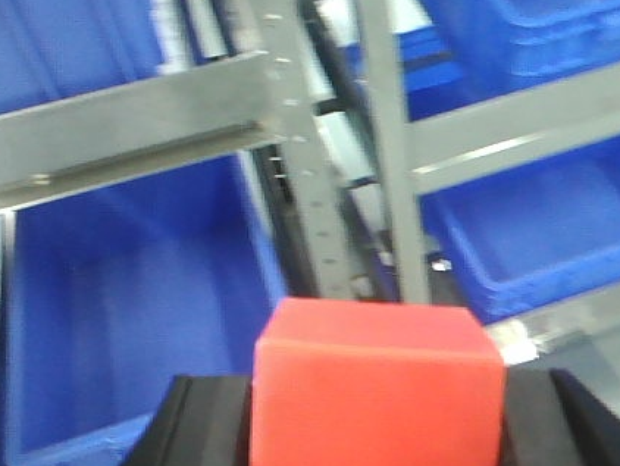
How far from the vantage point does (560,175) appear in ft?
3.978

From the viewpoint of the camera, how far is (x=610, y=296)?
3.590ft

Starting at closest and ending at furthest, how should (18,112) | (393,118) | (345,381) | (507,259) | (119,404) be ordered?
(345,381), (18,112), (393,118), (507,259), (119,404)

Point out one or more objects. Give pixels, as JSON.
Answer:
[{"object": "post", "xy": [304, 163]}]

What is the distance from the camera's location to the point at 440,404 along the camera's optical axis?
93 millimetres

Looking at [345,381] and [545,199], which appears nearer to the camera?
[345,381]

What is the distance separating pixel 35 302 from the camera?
3.988ft

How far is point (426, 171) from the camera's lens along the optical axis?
86.4 cm

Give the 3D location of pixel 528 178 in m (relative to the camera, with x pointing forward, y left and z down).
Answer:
(1.201, -0.371, -0.092)

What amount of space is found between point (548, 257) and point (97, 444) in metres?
0.699

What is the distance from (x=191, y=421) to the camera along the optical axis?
0.320ft

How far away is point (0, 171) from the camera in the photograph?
63.8 cm

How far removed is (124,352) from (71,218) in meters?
0.263

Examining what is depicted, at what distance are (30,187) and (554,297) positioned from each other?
747 mm

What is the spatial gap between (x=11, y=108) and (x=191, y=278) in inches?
31.66

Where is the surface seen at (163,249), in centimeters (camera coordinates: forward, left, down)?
(142.5, 27.9, 3.2)

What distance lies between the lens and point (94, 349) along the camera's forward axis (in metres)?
1.301

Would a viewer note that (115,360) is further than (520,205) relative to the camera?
Yes
